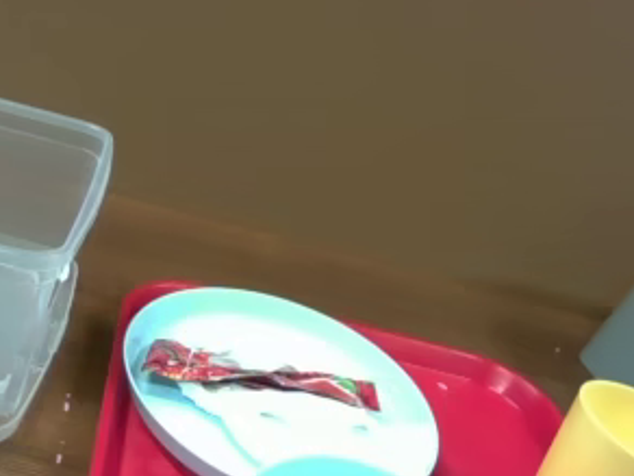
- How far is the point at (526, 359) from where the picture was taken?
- 593 mm
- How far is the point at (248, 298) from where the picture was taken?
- 472 mm
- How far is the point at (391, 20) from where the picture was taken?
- 581 mm
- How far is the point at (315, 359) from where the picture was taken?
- 457 mm
